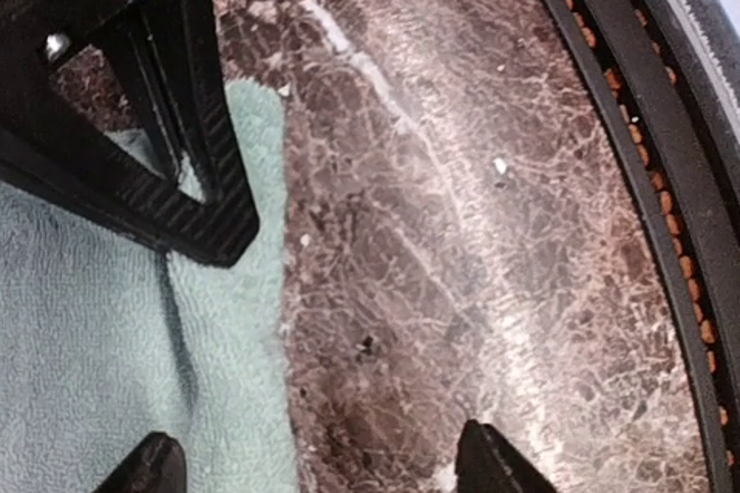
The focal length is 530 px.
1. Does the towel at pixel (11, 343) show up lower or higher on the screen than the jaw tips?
higher
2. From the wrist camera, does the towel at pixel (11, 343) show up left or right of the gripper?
left
